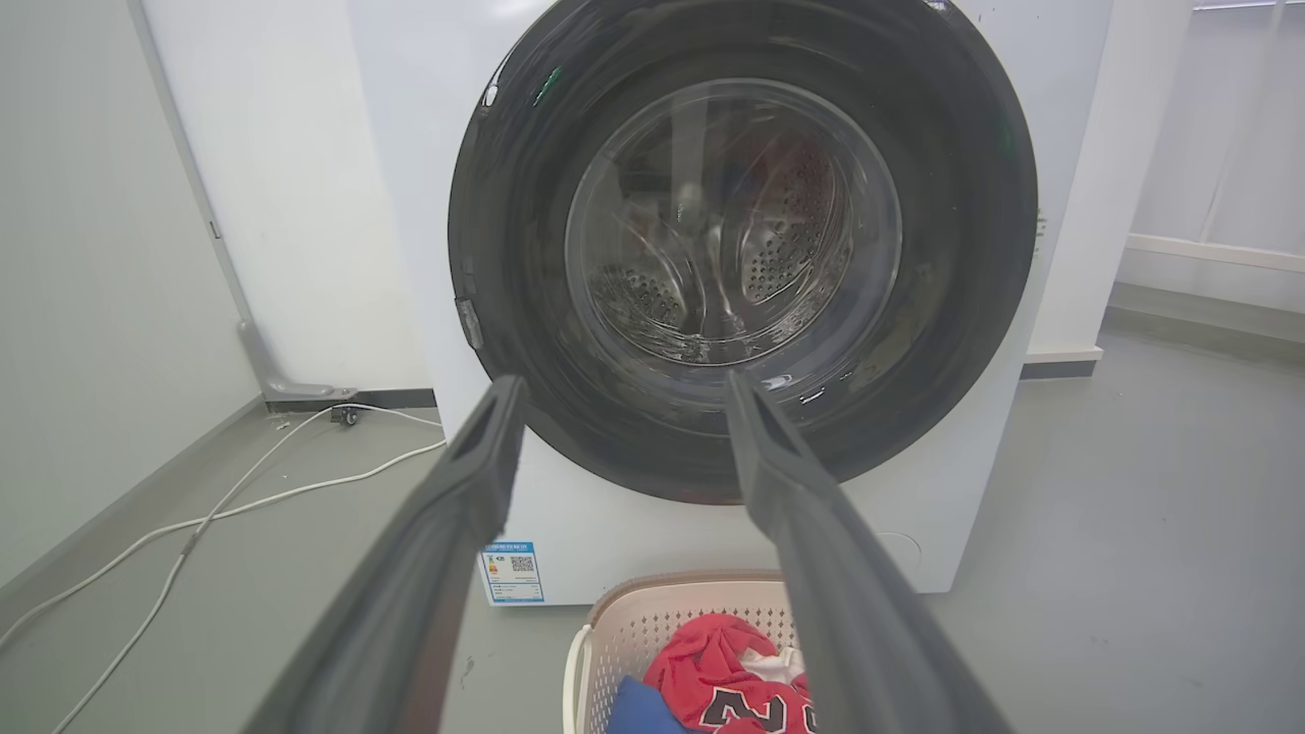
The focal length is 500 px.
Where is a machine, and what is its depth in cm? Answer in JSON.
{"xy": [718, 187], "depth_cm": 45.9}
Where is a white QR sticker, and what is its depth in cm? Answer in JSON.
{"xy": [510, 567], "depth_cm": 62.7}
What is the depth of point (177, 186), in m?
0.95
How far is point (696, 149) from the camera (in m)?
0.44
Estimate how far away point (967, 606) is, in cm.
65.2
